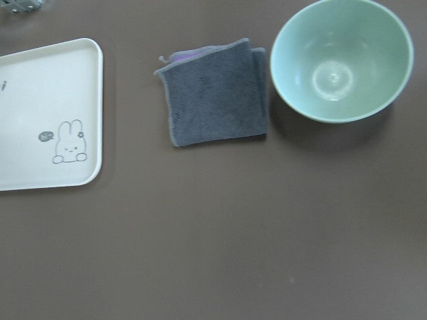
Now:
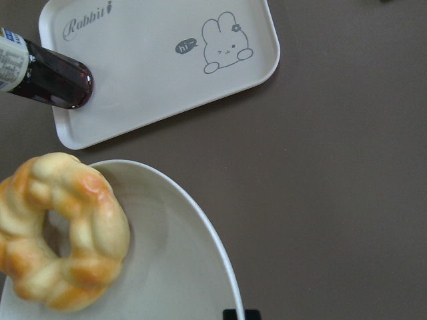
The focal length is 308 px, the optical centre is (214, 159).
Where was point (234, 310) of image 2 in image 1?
out of view
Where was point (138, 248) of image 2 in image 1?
out of view
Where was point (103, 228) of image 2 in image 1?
out of view
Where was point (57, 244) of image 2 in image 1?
out of view
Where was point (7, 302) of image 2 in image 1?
out of view
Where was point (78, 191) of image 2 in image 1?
out of view
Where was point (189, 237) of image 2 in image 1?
out of view
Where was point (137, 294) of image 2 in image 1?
out of view
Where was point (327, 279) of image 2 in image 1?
out of view
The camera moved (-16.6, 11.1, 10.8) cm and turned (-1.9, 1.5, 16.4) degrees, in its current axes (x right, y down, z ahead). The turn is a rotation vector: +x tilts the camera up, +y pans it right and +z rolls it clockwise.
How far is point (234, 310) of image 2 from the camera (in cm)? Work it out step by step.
Match in image 1: out of view, so can't triangulate
Depth by eye: about 14.5 cm
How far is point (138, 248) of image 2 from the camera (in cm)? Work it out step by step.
Match in image 1: out of view, so can't triangulate
Depth by eye: about 20.2 cm
